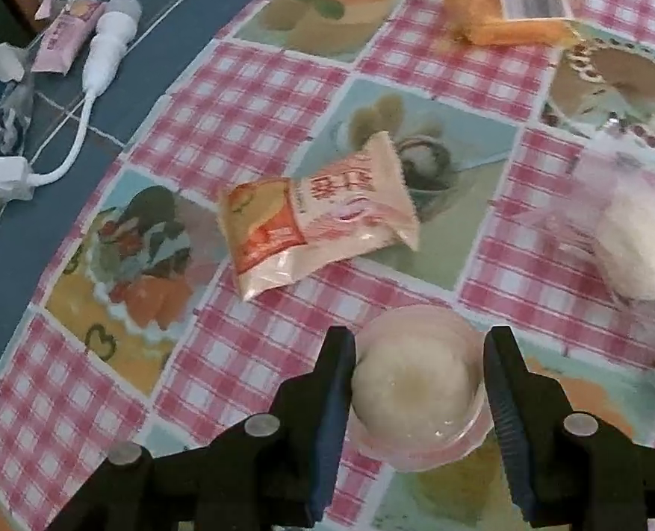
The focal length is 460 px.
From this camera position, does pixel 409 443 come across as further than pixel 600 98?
No

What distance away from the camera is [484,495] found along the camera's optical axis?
18.6 cm

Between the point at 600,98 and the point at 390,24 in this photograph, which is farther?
the point at 390,24

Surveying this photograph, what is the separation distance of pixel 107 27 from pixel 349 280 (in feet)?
1.054

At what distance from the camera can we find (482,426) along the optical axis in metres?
0.119

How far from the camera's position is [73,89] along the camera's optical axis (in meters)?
0.361

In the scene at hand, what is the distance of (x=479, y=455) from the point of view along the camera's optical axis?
194 millimetres

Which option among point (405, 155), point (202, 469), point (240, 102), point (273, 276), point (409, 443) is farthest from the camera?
point (240, 102)

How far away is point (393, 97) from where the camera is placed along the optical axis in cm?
28.1

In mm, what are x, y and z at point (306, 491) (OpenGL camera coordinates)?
(-5, -36, -67)

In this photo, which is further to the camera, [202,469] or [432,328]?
[432,328]

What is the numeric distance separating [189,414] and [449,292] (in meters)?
0.152

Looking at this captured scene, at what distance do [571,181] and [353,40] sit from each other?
7.60 inches

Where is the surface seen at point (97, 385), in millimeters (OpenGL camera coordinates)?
(-141, -73, -246)

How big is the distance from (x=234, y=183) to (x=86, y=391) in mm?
161

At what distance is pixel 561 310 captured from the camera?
210 mm

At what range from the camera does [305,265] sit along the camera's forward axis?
22.9 cm

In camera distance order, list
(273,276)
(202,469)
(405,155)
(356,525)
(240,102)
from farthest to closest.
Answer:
(240,102)
(405,155)
(273,276)
(356,525)
(202,469)

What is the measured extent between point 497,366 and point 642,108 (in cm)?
25.9

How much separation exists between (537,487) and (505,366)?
0.110 ft

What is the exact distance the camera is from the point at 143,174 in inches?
11.76

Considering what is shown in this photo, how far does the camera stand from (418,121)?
0.270 metres

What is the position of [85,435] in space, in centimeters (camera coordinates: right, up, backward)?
(-14.9, -10.2, -23.5)
